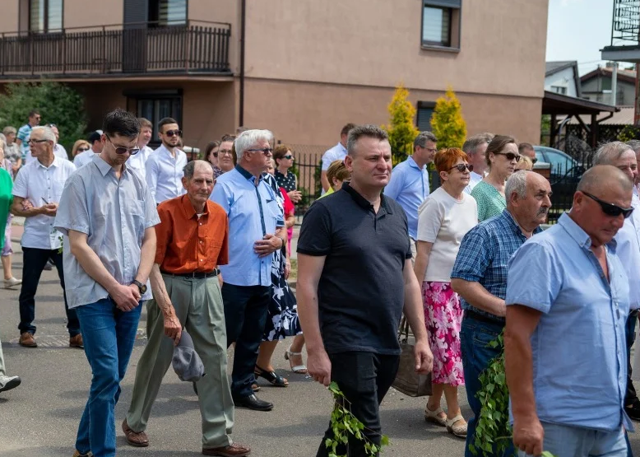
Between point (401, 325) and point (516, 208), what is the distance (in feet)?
9.39

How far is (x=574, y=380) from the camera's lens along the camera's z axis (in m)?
4.12

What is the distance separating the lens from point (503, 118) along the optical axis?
32.2m

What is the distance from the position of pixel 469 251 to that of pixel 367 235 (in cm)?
81

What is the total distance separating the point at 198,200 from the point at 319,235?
2.01 meters

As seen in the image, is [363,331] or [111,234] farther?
[111,234]

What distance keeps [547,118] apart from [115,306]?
48.5m

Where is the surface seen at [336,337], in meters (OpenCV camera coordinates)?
(0.08, 0.53, 4.97)

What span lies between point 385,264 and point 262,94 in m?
22.0

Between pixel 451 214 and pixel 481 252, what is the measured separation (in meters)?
1.72

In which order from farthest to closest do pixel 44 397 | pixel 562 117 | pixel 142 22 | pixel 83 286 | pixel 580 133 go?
pixel 562 117 > pixel 580 133 > pixel 142 22 > pixel 44 397 > pixel 83 286

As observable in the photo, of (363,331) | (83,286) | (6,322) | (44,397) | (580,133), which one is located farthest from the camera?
(580,133)

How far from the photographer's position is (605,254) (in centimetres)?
431

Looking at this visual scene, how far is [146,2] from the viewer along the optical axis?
92.4 ft

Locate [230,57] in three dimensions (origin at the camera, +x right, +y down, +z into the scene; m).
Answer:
(-2.28, -4.36, 26.30)

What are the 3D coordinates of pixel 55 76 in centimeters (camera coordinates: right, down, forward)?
(-761, -436, 2967)

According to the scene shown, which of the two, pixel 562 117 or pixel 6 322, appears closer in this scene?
pixel 6 322

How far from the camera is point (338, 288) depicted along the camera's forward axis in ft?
16.4

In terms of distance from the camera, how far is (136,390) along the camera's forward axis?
6951 millimetres

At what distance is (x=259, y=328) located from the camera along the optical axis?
7.84m

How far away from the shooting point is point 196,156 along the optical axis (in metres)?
18.2

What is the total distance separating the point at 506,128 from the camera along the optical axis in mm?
32465

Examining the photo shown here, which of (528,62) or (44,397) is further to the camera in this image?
(528,62)
